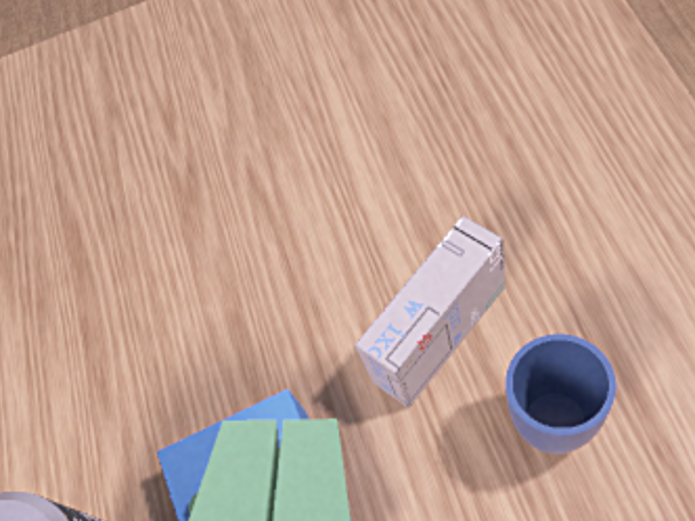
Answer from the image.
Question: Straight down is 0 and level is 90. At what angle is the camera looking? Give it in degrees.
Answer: 31 degrees

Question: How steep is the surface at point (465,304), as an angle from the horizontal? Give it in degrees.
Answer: 89 degrees

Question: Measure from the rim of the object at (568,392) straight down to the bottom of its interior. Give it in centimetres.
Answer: 5.3cm

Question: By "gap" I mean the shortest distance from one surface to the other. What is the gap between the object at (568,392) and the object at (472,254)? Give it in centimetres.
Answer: 4.0cm

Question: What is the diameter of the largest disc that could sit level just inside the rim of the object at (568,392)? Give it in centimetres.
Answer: 4.0cm

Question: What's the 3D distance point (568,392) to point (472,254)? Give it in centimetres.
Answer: 8.3cm

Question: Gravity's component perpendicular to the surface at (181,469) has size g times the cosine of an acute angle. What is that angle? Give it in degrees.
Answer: 0 degrees

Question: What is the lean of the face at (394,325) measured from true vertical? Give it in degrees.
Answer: 90 degrees

